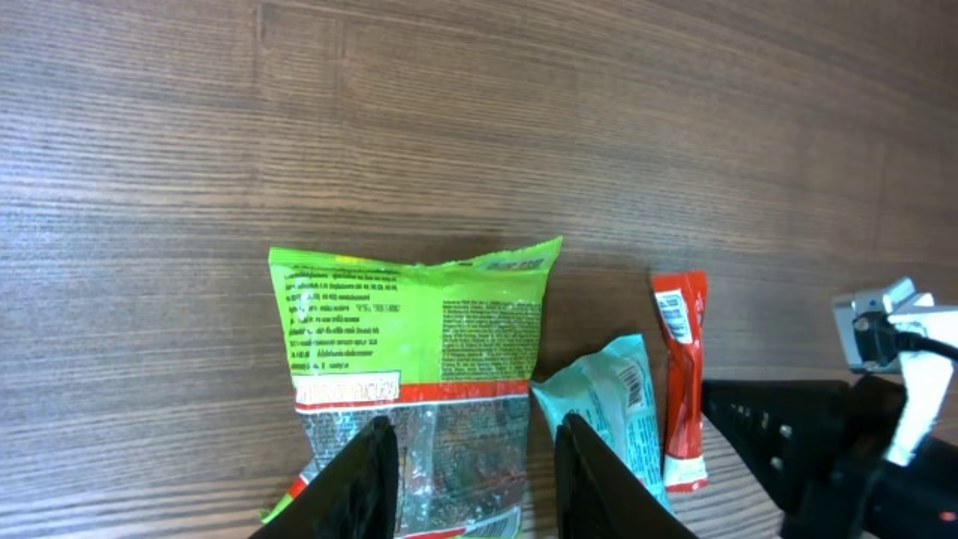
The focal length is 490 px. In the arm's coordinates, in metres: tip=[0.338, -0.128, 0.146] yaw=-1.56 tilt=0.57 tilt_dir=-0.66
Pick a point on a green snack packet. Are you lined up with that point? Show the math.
Green snack packet: at (410, 336)
Spot straight below the gripper: (368, 341)
Error right in the image ≈ 0.019 m
Error up in the image ≈ 0.001 m
Image right, in the arm's axes = (cos(yaw), sin(yaw)) = (cos(-1.56), sin(-1.56)) = (0.011, -1.000)
Image up, in the arm's axes = (-sin(yaw), cos(yaw)) = (1.000, 0.011)
Move = error right × image right + error up × image up = 0.019 × (0.011, -1.000) + 0.001 × (1.000, 0.011) = (0.001, -0.019) m
Goal = tip + move = (0.338, -0.128) + (0.001, -0.019) = (0.339, -0.147) m
Distance to move = √(0.001² + (-0.019)²) = 0.019 m
Lined up (within 0.02 m)? 0.019 < 0.02, so yes
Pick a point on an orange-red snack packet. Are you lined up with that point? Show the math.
Orange-red snack packet: at (680, 289)
Spot straight below the gripper: (368, 341)
Error right in the image ≈ 0.190 m
Error up in the image ≈ 0.020 m
Image right, in the arm's axes = (cos(yaw), sin(yaw)) = (cos(-1.56), sin(-1.56)) = (0.011, -1.000)
Image up, in the arm's axes = (-sin(yaw), cos(yaw)) = (1.000, 0.011)
Move = error right × image right + error up × image up = 0.190 × (0.011, -1.000) + 0.020 × (1.000, 0.011) = (0.022, -0.190) m
Goal = tip + move = (0.338, -0.128) + (0.022, -0.190) = (0.360, -0.318) m
Distance to move = √(0.022² + (-0.190)²) = 0.191 m
Lined up (within 0.02 m)? 0.191 ≥ 0.02, so no
